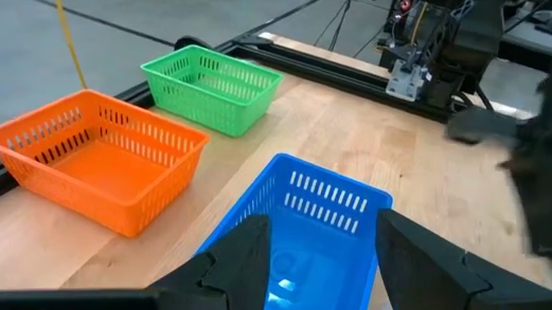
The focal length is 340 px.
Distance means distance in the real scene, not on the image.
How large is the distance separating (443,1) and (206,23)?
2691 mm

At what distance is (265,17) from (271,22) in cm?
30.0

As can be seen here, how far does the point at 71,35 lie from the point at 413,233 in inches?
122.75

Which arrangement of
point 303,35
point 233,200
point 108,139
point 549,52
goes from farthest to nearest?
point 303,35 → point 549,52 → point 108,139 → point 233,200

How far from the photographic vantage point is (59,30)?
2654mm

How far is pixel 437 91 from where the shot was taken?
0.547m

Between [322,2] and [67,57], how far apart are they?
3.417m

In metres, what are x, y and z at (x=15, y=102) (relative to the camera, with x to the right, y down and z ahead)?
(-1.363, -0.277, 1.841)

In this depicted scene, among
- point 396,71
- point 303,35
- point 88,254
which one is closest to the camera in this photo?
point 88,254

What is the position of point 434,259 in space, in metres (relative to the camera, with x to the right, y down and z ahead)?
(0.033, 0.022, 0.069)

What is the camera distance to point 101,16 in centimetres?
301.7

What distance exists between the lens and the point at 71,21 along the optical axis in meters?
2.830

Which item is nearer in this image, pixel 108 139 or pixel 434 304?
pixel 434 304

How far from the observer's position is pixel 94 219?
29.3 centimetres

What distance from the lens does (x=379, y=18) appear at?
423.4 centimetres

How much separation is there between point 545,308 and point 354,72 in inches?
24.23

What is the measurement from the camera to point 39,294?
37 mm

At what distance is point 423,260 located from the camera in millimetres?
73

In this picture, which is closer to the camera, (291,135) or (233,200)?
(233,200)

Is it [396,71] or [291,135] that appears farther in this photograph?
[396,71]

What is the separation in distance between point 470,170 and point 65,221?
0.472m

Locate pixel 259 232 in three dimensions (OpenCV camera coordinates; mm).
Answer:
(-4, 19, 86)

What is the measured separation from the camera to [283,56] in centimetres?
65.4
